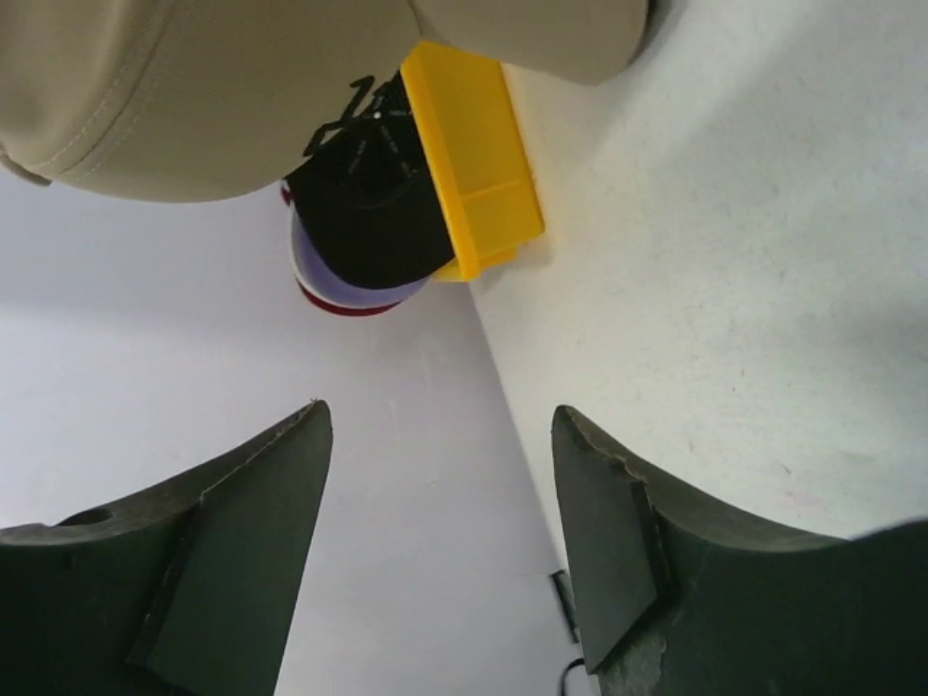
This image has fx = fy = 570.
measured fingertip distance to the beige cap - 118 millimetres
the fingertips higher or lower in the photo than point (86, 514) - higher
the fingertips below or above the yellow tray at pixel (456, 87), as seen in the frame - below
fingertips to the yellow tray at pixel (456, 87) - 264 millimetres
